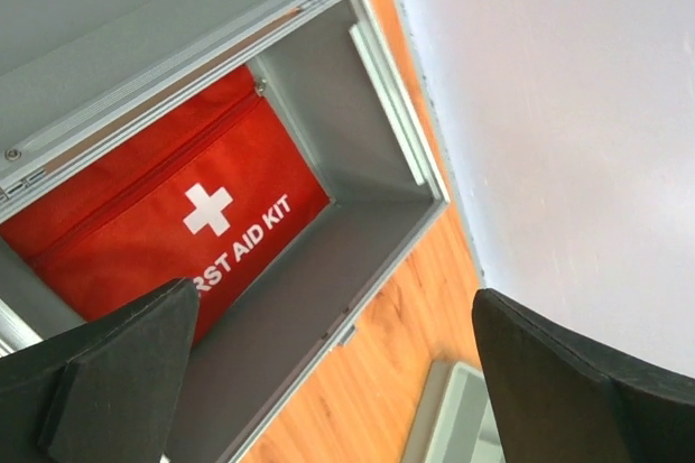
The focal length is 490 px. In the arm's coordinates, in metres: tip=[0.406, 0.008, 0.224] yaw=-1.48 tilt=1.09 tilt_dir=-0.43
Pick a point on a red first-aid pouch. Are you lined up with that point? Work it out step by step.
Red first-aid pouch: pixel (188, 206)
Where the gripper would land if it went straight down: (117, 264)
Error right in the picture ≈ 0.041 m
Error up in the picture ≈ 0.036 m
Picture right, in the arm's axes = (cos(yaw), sin(yaw)) = (cos(-1.48), sin(-1.48)) = (0.091, -0.996)
Picture up, in the arm's axes = (-sin(yaw), cos(yaw)) = (0.996, 0.091)
Move = error right · picture right + error up · picture up = 0.041 · (0.091, -0.996) + 0.036 · (0.996, 0.091) = (0.040, -0.038) m
Goal = tip + move = (0.406, 0.008) + (0.040, -0.038) = (0.446, -0.030) m
Distance to move = √(0.040² + (-0.038)²) = 0.055 m
Lined up (within 0.02 m)? 0.055 ≥ 0.02, so no
